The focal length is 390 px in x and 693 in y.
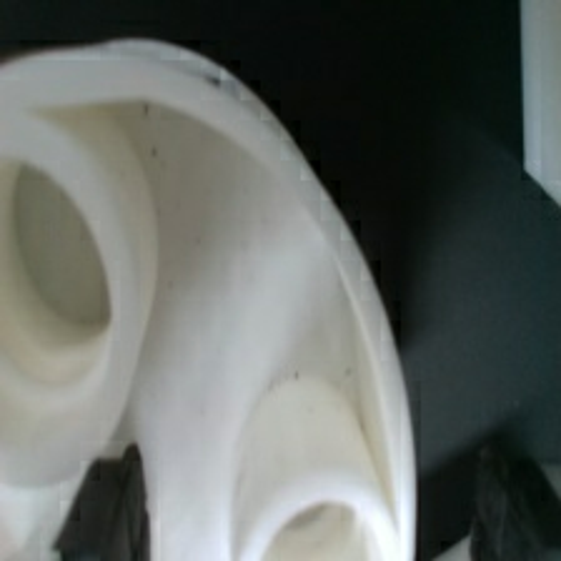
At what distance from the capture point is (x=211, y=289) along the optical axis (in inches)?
3.23

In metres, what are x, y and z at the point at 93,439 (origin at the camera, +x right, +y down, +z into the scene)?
(-0.032, 0.016, 0.067)

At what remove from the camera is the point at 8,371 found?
0.07 m

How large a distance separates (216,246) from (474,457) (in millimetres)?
83

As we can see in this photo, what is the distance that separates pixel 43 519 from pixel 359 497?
0.07 metres

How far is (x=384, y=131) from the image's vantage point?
91mm

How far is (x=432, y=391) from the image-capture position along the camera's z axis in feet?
0.35

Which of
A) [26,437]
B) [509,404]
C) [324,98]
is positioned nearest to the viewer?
[26,437]

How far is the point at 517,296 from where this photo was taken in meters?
0.11

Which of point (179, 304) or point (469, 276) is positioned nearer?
point (179, 304)

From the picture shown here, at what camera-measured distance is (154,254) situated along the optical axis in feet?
0.25

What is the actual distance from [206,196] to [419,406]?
0.218 ft

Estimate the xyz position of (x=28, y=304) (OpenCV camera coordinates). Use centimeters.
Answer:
(-4.9, 0.3, 7.6)

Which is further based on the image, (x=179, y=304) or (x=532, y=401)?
(x=532, y=401)

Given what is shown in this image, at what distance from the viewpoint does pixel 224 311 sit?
0.273ft

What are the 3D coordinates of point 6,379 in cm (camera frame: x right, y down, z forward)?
(-4.6, 1.0, 6.6)

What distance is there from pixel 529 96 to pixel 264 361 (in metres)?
0.07

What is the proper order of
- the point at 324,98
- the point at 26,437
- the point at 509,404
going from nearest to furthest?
the point at 26,437 → the point at 324,98 → the point at 509,404

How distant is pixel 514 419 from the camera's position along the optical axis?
0.12 m

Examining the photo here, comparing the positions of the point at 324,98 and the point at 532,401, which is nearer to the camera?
the point at 324,98

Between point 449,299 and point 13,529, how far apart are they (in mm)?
105

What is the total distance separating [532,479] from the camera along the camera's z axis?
73 millimetres

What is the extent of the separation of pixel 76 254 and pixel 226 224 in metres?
0.03
